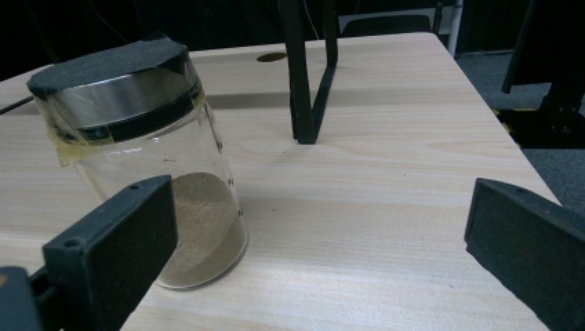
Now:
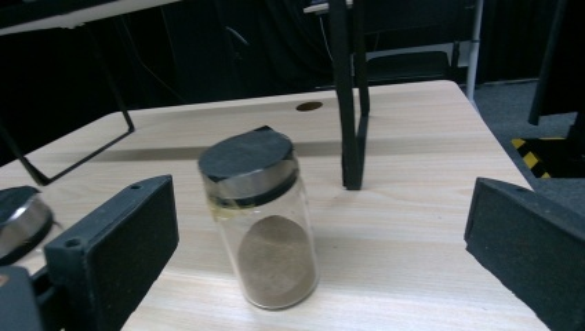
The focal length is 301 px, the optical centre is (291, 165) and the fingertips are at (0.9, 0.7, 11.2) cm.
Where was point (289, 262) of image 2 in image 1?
[202, 228]
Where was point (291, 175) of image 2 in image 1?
[180, 99]
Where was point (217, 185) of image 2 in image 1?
[49, 105]
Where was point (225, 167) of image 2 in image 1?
[65, 78]
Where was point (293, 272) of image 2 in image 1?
[206, 240]
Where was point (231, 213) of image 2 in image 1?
[79, 151]
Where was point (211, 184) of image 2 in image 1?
[44, 105]
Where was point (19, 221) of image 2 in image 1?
out of view
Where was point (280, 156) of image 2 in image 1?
[156, 62]
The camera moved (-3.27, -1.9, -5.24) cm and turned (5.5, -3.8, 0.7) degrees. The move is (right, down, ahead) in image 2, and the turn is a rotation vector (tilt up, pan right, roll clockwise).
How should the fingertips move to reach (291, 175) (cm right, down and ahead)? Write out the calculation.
Same point in image 1: (180, 99)
Lens distortion: small
Corrected for the turn = (180, 99) rotated by (-5.5, 3.8, -0.7) degrees = (203, 131)
Shift in x = 203 - 291 = -88 px
Pixels from centre = 203 - 291 = -88 px
Depth = (focal length · move right - pixels from centre · move ahead) / shift = (301 · (-3.27) - (-88) · (-5.24)) / (-88) = (-984.27 - 461.12) / (-88) = -1445.39 / (-88) = 16.4 cm
Right of the camera = (x - centre x) · depth / focal length = (291 - 291) · 16.4 / 301 = 0.0 cm
Down from the camera = (y - centre y) · depth / focal length = (175 - 165) · 16.4 / 301 = 0.5 cm
Offset = (right, down, depth) - fingertips = (0.0, 0.5, 16.4) - (0.9, 0.7, 11.2) = (-0.9, -0.2, 5.2) cm
Between the fingers? no
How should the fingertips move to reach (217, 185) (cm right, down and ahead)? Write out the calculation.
Same point in image 1: (49, 105)
Lens distortion: small
Corrected for the turn = (49, 105) rotated by (-5.5, 3.8, -0.7) degrees = (83, 139)
Shift in x = 83 - 217 = -134 px
Pixels from centre = 83 - 291 = -208 px
Depth = (focal length · move right - pixels from centre · move ahead) / shift = (301 · (-3.27) - (-208) · (-5.24)) / (-134) = (-984.27 - 1089.92) / (-134) = -2074.19 / (-134) = 15.5 cm
Right of the camera = (x - centre x) · depth / focal length = (217 - 291) · 15.5 / 301 = -3.8 cm
Down from the camera = (y - centre y) · depth / focal length = (185 - 165) · 15.5 / 301 = 1.0 cm
Offset = (right, down, depth) - fingertips = (-3.8, 1.0, 15.5) - (0.9, 0.7, 11.2) = (-4.7, 0.3, 4.3) cm
Between the fingers? no
